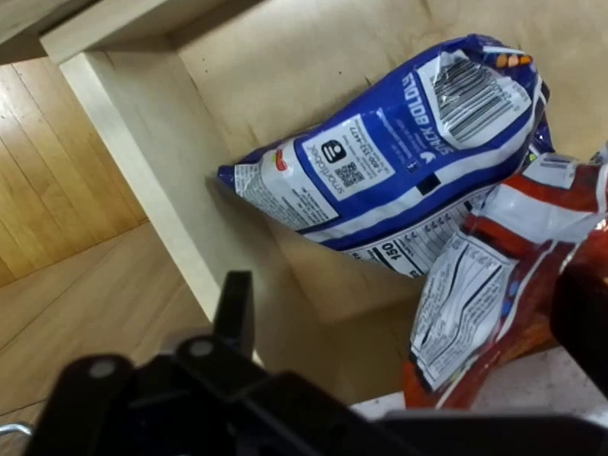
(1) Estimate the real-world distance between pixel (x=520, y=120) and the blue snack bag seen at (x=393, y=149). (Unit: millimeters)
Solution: Approx. 49 millimeters
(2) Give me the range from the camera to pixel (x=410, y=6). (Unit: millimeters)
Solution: Approx. 273 millimeters
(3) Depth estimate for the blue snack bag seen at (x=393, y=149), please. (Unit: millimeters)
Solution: Approx. 231 millimeters
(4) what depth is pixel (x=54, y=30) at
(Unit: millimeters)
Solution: Approx. 206 millimeters
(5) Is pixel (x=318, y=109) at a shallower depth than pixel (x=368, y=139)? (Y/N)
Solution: N
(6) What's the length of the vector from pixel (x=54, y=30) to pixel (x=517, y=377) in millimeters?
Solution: Approx. 208 millimeters
